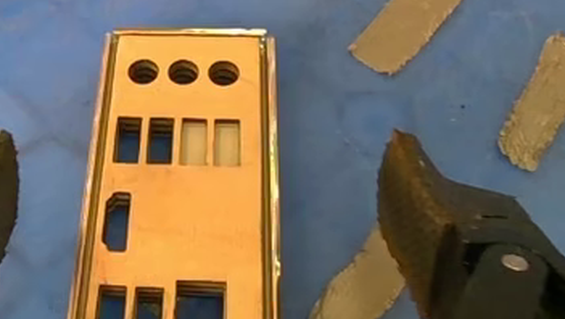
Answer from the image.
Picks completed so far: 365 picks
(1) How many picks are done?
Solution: 365 picks
(2) camera to the flat silver metal strip at x=176, y=252 distance pls
Solution: 0.177 metres
(3) Find the distance between pixel x=466, y=129 and the flat silver metal strip at x=176, y=252.
Solution: 0.092 metres
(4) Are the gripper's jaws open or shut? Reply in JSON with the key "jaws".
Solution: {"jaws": "open"}
(5) Find the distance between pixel x=37, y=189 and the camera.
Solution: 0.193 metres
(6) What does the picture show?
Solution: A flat, orange-tan panel with round and rectangular cutouts lies on a blue surface among some greyish strips, with dark gripper jaws at the sides.
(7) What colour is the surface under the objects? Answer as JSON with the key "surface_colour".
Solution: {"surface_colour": "blue"}
